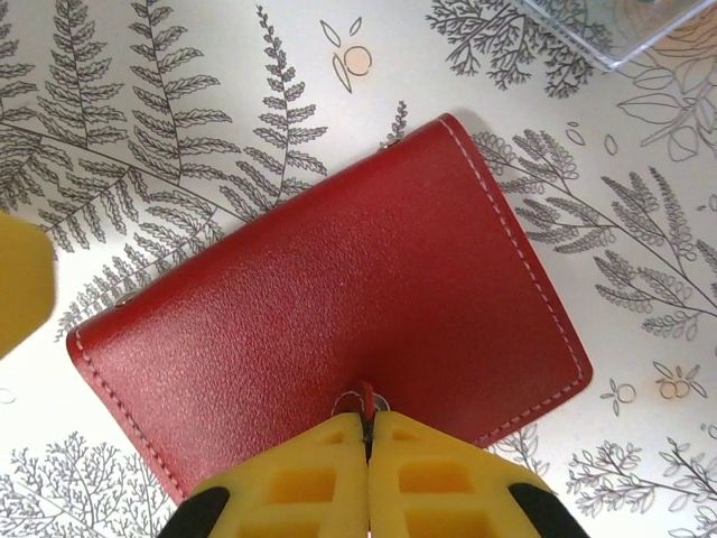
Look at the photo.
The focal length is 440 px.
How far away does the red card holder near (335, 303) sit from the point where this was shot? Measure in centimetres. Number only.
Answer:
11
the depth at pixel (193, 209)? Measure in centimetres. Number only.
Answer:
11
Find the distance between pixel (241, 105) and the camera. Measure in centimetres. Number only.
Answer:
11
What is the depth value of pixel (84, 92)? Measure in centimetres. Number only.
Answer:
11
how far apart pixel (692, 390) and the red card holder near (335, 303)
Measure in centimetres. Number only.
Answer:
11
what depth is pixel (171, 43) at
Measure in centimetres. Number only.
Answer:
11
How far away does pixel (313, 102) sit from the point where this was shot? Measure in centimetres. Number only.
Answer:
11
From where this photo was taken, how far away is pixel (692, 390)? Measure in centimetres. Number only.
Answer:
13
